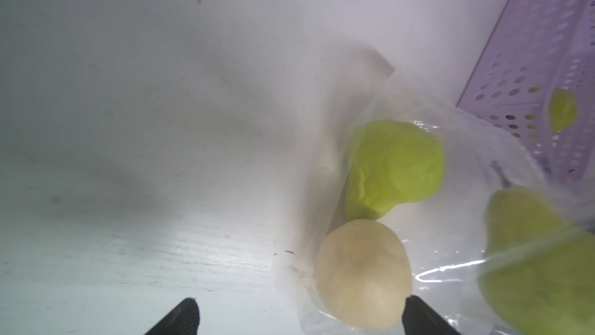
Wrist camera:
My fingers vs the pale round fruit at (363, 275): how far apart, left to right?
Right 3.9 centimeters
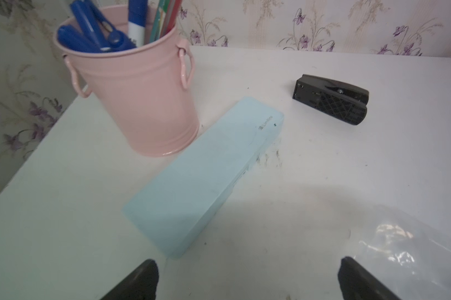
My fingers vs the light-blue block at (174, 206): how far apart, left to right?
Left 7.0 centimeters
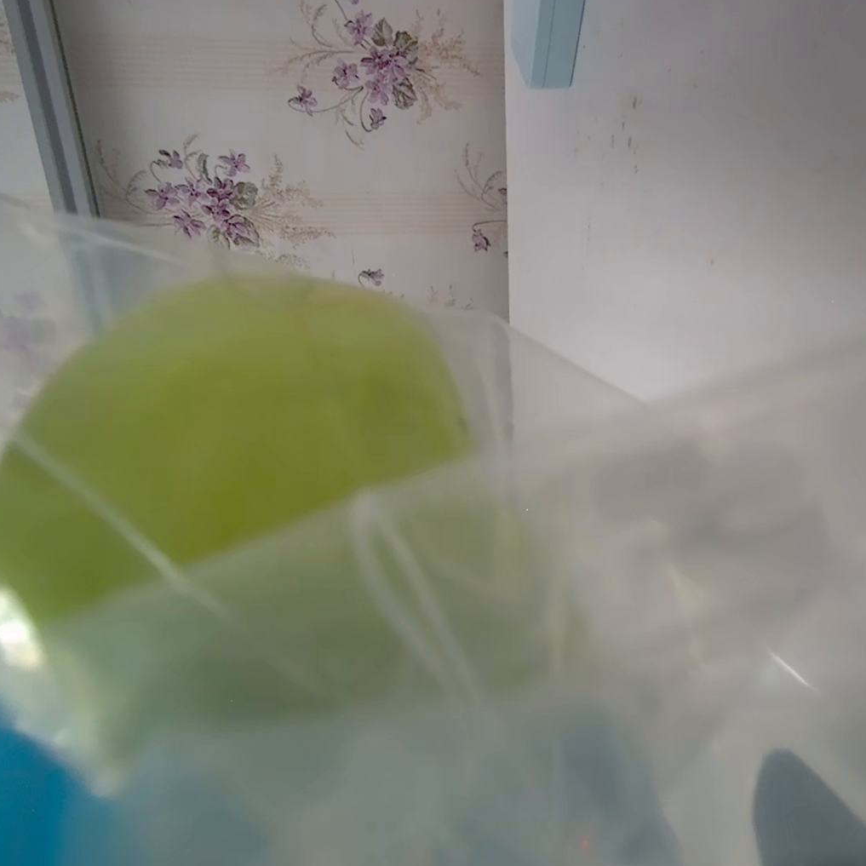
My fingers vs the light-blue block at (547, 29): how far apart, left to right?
Right 2.5 centimeters
